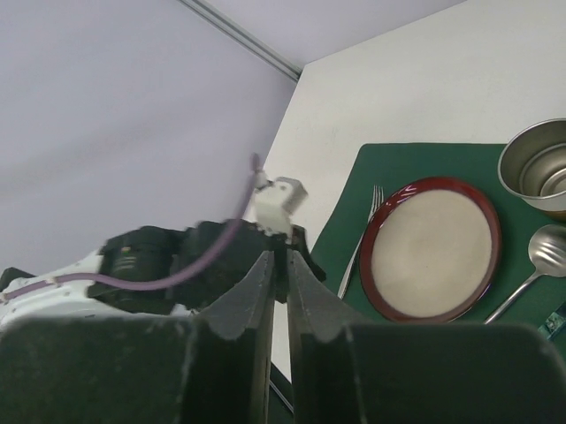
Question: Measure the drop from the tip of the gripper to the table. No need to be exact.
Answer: 31 cm

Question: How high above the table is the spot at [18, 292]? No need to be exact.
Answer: 39 cm

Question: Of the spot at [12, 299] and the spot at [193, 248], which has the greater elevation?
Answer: the spot at [12, 299]

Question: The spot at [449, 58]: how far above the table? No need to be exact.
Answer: 0 cm

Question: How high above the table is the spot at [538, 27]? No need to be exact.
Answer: 0 cm

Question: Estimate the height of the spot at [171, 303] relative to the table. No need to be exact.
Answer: 27 cm

